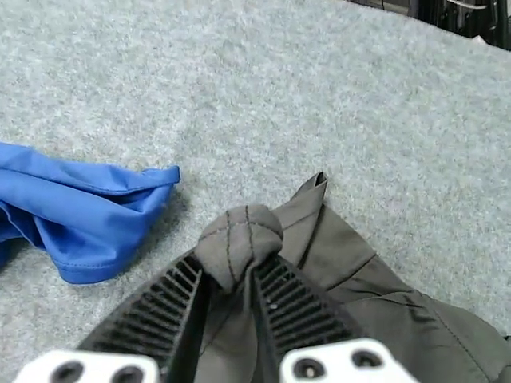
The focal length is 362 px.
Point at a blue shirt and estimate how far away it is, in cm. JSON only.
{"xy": [79, 215], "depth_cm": 24.1}
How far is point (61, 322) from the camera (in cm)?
25.8
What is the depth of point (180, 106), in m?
0.332
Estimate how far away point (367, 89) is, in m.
0.349
